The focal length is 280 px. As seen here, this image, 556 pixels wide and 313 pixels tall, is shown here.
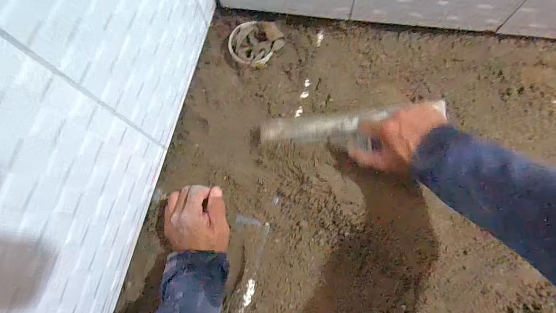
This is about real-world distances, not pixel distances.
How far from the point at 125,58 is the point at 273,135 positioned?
0.760ft

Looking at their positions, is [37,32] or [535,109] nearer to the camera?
[37,32]

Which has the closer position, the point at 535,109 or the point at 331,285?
the point at 331,285

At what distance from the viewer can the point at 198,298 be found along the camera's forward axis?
1.137 feet

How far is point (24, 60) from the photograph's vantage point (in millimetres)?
225

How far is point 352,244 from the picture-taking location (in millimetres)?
420

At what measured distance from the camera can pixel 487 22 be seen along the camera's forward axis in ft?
1.567

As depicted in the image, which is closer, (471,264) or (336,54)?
(471,264)

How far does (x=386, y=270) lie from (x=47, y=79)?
46.2 cm

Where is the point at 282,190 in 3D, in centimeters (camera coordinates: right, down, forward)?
(0.7, 5.5, 45.1)

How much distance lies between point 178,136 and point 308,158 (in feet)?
0.753

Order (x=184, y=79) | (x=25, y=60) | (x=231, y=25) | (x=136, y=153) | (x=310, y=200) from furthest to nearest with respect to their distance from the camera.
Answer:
(x=231, y=25) → (x=184, y=79) → (x=310, y=200) → (x=136, y=153) → (x=25, y=60)

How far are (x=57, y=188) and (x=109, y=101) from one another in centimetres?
10.8

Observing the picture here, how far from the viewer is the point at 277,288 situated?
1.367 ft

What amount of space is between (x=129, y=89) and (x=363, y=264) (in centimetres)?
40.3

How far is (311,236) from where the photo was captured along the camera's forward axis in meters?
0.431

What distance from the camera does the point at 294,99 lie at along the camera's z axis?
512 millimetres

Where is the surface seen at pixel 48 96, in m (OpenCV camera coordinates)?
(-0.205, -0.054, 0.250)

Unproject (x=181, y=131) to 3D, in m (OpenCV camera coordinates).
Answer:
(-0.170, -0.043, 0.493)

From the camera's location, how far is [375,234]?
416mm

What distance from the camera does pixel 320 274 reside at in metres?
0.422

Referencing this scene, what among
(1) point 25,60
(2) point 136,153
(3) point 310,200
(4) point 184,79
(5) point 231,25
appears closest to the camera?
(1) point 25,60

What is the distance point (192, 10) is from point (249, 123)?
213 mm
